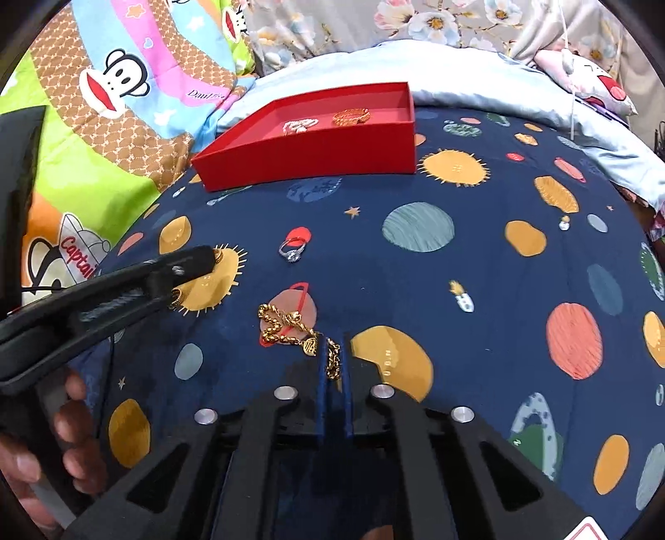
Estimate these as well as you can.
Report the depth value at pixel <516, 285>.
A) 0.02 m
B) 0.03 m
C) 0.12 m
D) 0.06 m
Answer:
C) 0.12 m
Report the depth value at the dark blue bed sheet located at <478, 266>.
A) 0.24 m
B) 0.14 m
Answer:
B) 0.14 m
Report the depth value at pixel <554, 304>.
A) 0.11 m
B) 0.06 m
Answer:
A) 0.11 m
